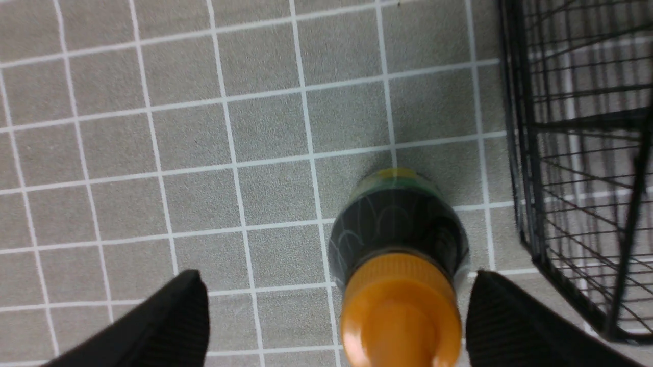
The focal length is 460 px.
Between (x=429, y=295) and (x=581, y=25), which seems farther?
(x=581, y=25)

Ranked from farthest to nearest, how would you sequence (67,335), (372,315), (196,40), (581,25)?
(67,335), (196,40), (581,25), (372,315)

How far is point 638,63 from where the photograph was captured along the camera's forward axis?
0.241 meters

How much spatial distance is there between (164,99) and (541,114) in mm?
216

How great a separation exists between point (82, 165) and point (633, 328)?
0.338 metres

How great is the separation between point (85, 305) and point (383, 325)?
26.1 centimetres

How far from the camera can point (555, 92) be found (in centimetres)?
24.8

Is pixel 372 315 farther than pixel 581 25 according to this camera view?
No

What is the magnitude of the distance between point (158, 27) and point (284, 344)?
8.13 inches

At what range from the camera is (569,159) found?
25.0 centimetres

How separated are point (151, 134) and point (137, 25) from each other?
0.213 feet

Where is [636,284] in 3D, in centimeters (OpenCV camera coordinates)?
(16.6, 5.1, 25.0)

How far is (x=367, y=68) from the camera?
260 mm

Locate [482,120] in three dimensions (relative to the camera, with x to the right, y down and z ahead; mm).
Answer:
(85, -38, 255)

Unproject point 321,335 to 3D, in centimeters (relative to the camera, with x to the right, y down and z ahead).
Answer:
(-0.5, 8.9, 28.2)

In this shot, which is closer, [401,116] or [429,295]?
[429,295]

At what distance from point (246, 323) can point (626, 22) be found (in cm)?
27.2

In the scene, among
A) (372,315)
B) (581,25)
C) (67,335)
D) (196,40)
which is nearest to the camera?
(372,315)

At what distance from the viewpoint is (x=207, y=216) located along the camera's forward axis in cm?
28.3

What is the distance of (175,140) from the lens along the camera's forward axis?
0.281 metres

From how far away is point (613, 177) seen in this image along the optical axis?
0.247 meters

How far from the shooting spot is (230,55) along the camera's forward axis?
0.270 meters

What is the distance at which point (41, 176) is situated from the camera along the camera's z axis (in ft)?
0.971
